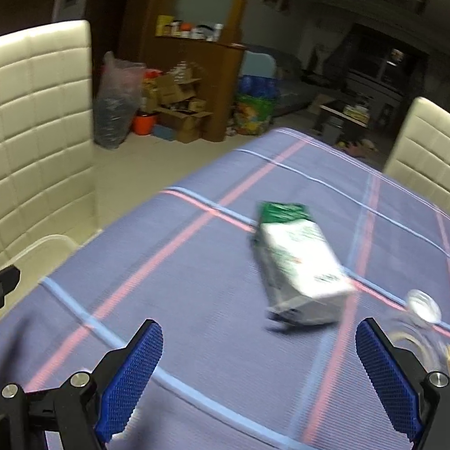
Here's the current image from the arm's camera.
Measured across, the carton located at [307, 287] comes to 2.5 in.
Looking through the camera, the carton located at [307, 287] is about 7.2 in away.
